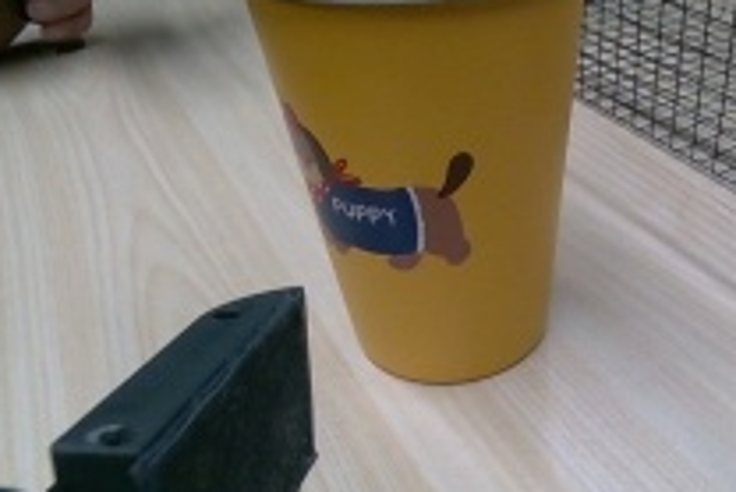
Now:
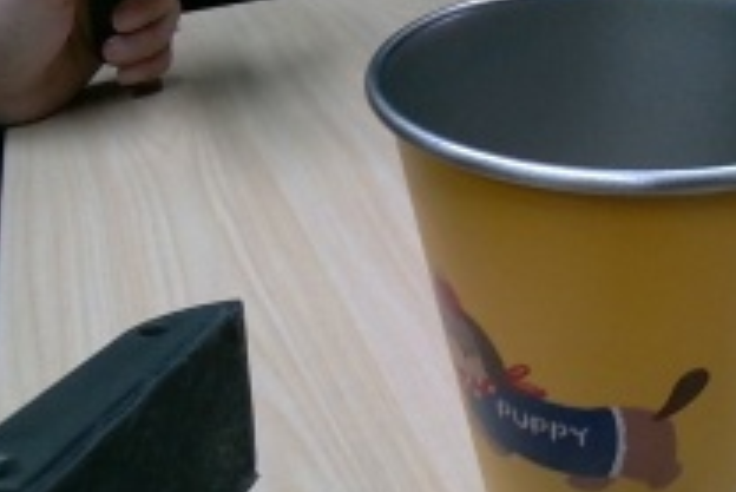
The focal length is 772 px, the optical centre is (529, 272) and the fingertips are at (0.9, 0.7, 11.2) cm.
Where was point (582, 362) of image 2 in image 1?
[384, 152]
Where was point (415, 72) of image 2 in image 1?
out of view
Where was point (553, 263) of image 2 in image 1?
[351, 66]
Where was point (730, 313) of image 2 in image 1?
[484, 103]
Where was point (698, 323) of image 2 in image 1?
[465, 109]
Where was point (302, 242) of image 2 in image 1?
[211, 161]
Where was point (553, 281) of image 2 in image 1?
[353, 82]
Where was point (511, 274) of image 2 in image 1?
[325, 81]
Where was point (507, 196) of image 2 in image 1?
[324, 18]
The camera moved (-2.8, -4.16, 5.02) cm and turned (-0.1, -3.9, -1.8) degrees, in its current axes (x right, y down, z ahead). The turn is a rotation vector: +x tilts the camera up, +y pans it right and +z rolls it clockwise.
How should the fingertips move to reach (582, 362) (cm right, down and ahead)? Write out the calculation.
In image 1: (384, 152)
Lens distortion: small
Corrected for the turn = (384, 152) rotated by (0.1, 3.9, 1.8) degrees = (442, 148)
Disparity in y = 148 - 362 = -214 px
Pixels from centre = 148 - 272 = -124 px
Depth = (focal length · move down - pixels from centre · move ahead) / disparity = (772 · (-4.16) - (-124) · 5.02) / (-214) = (-3211.52 - (-622.48)) / (-214) = -2589.04 / (-214) = 12.1 cm
Right of the camera = (x - centre x) · depth / focal length = (582 - 529) · 12.1 / 772 = 0.8 cm
Down from the camera = (y - centre y) · depth / focal length = (362 - 272) · 12.1 / 772 = 1.4 cm
From the fingertips = (right, down, depth) - fingertips = (0.8, 1.4, 12.1) - (0.9, 0.7, 11.2) = (-0.1, 0.7, 0.9) cm
Would the fingertips close on that exact spot? maybe
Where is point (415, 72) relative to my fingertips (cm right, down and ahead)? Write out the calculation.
In image 1: out of view, so can't triangulate
Estimated depth ≈ 14.2 cm
Right of the camera = (x - centre x) · depth / focal length = (415 - 529) · 14.2 / 772 = -2.1 cm
Down from the camera = (y - centre y) · depth / focal length = (72 - 272) · 14.2 / 772 = -3.7 cm
From the fingertips = (right, down, depth) - fingertips = (-2.1, -3.7, 14.2) - (0.9, 0.7, 11.2) = (-3.0, -4.4, 3.0) cm
Would the fingertips close on that exact spot? no
